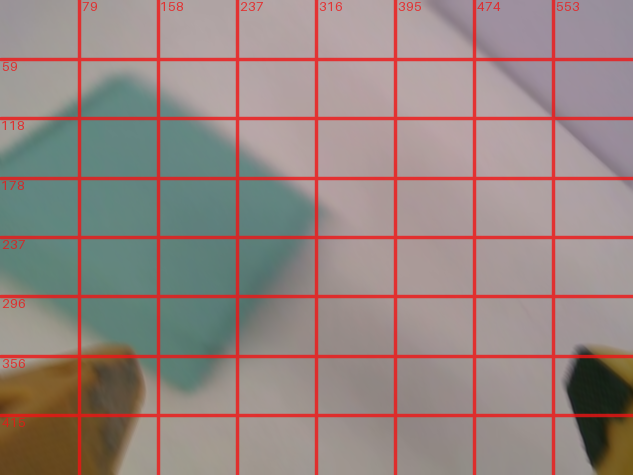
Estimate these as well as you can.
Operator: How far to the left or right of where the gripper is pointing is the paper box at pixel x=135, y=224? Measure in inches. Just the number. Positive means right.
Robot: -5.4
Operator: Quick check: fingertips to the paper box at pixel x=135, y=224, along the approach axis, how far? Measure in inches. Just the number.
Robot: 6.6
